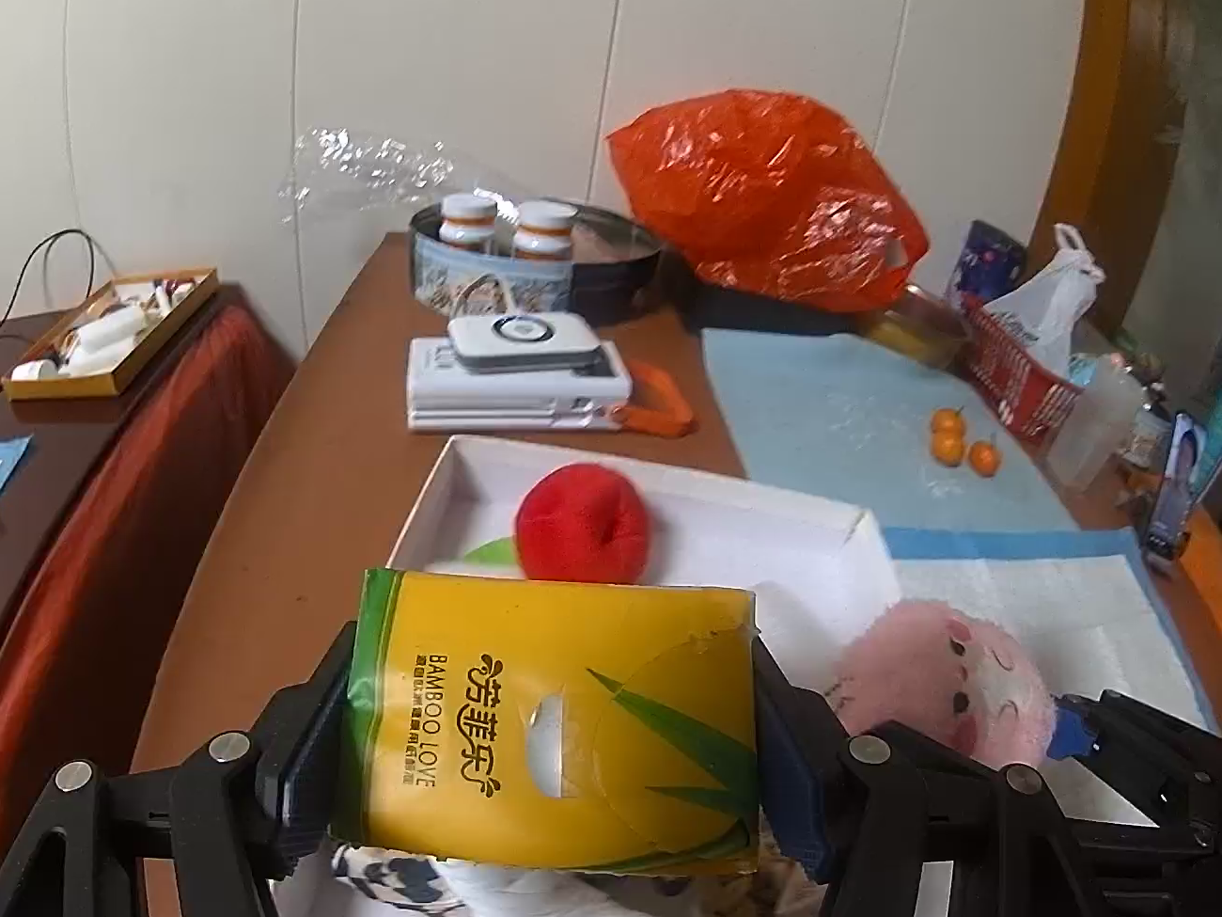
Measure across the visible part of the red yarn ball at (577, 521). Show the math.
Real size ≈ 6.8 cm
Edge pixels: (514, 518), (654, 526)
Apparent size = √((654 - 514)² + (526 - 518)²) = 140 px
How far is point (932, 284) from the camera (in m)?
0.741
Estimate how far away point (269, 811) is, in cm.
6.5
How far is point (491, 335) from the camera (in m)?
0.370
